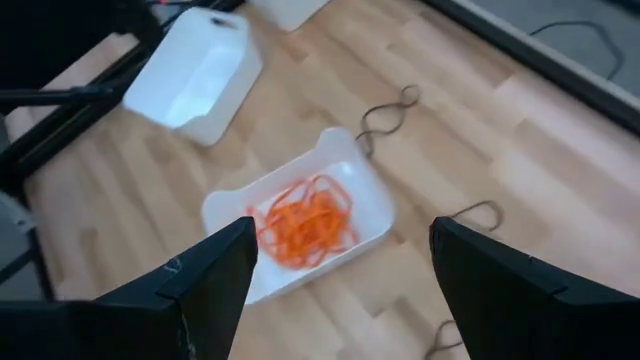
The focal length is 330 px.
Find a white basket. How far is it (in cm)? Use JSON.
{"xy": [194, 81], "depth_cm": 56.9}
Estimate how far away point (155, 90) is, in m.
0.52
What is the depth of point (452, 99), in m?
0.44
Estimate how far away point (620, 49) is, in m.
1.25
